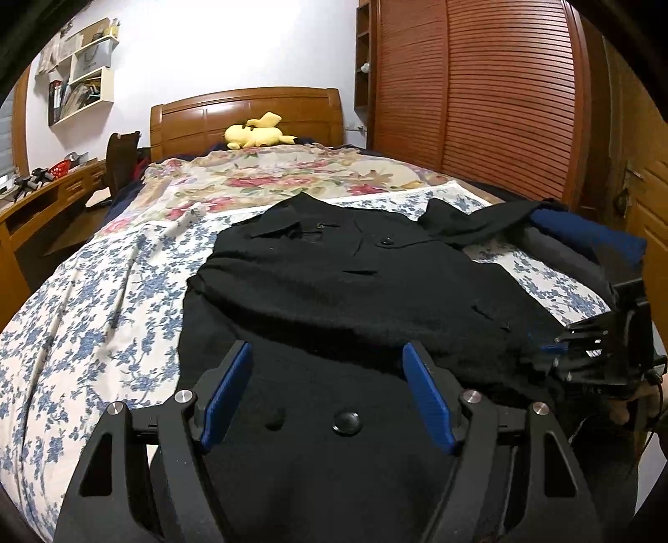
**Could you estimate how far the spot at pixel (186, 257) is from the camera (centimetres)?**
40.6 cm

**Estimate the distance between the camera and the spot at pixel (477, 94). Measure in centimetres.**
69.1 cm

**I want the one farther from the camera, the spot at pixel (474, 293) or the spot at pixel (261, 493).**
the spot at pixel (474, 293)

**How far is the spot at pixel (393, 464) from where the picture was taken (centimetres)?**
14.3 cm

